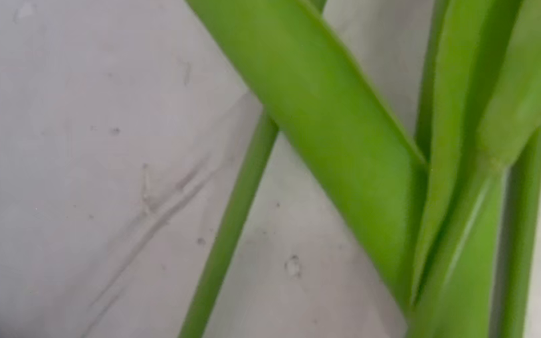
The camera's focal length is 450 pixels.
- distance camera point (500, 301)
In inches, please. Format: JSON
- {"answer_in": 3.3}
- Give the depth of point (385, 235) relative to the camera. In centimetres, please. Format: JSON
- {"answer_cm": 7.7}
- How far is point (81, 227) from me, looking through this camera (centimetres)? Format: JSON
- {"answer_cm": 11.2}
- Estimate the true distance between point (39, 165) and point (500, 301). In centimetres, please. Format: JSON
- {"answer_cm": 10.8}
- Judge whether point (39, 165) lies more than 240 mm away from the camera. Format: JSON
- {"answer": false}
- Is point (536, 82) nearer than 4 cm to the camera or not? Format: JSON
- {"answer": false}
